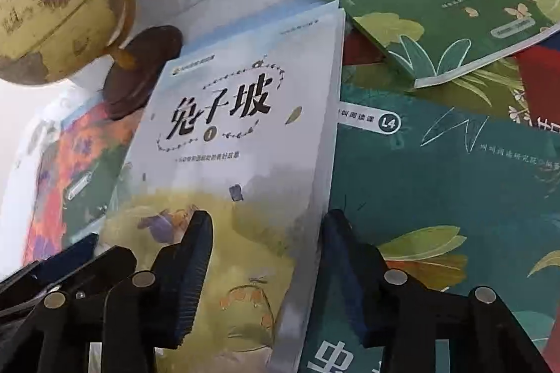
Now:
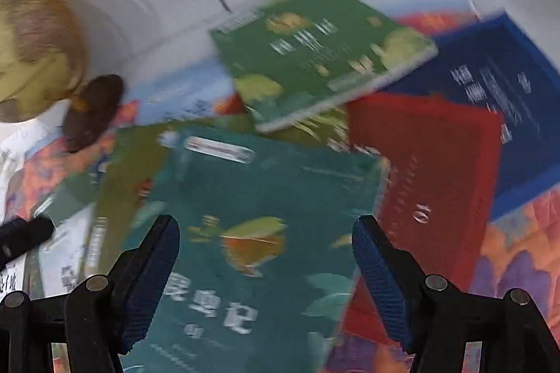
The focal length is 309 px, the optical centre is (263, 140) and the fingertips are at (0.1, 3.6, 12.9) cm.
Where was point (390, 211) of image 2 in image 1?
out of view
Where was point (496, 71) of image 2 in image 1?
out of view
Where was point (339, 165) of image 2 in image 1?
[527, 145]
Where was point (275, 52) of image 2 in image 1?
out of view
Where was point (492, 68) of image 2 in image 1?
out of view
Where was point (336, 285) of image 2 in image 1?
[537, 326]
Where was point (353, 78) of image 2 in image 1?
[516, 25]
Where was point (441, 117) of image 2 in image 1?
out of view
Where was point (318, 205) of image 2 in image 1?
[513, 203]
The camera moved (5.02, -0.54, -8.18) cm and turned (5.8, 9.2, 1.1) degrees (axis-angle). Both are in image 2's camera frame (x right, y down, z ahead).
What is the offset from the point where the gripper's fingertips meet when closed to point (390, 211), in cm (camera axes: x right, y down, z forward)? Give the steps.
Match in image 1: out of view, so can't triangulate
Depth by eye ≈ 17.7 cm
Right of the camera ≈ 7.9 cm
Down from the camera ≈ 4.4 cm
Offset = (right, down, depth) − fingertips = (7.9, 4.4, 17.7) − (0.1, 3.6, 12.9) = (7.8, 0.8, 4.8) cm
Between the fingers? no
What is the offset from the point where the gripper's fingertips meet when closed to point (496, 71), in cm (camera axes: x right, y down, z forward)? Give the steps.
Match in image 1: out of view, so can't triangulate
Depth by eye ≈ 19.3 cm
Right of the camera ≈ 18.8 cm
Down from the camera ≈ -5.6 cm
Offset = (right, down, depth) − fingertips = (18.8, -5.6, 19.3) − (0.1, 3.6, 12.9) = (18.7, -9.2, 6.4) cm
Between the fingers? no
